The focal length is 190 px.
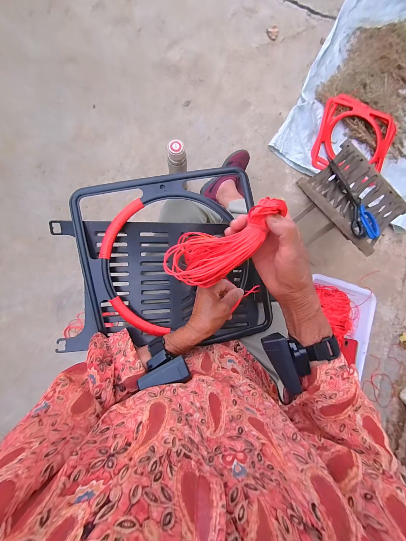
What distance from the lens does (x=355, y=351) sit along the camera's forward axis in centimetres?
79.3

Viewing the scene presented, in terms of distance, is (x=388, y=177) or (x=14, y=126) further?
(x=388, y=177)

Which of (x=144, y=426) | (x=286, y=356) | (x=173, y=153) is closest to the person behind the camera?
(x=144, y=426)

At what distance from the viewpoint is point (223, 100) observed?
0.919 m

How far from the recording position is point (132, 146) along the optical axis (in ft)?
2.742

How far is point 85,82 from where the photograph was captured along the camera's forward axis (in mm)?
828

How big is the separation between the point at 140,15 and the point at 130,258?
1.253 m

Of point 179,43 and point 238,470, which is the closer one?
point 238,470

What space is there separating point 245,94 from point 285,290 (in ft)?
3.606

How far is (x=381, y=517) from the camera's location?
0.163 m

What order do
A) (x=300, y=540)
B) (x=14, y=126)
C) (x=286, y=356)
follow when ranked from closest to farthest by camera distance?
(x=300, y=540)
(x=286, y=356)
(x=14, y=126)

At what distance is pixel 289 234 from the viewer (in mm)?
225

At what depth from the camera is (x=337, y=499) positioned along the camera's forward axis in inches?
6.72

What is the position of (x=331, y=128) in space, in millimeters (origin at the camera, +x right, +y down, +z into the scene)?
(623, -688, 939)

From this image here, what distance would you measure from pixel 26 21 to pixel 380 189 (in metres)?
1.600

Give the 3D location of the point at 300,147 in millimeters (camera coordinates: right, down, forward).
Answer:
(461, -583, 922)

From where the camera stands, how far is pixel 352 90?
94.8 cm

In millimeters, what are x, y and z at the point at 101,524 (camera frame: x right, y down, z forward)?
(-69, 173, 132)

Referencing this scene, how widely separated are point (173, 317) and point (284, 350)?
0.215 m

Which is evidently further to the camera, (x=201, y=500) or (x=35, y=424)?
(x=35, y=424)

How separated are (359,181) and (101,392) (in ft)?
3.047

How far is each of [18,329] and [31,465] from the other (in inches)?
32.03

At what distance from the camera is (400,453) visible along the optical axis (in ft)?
2.893
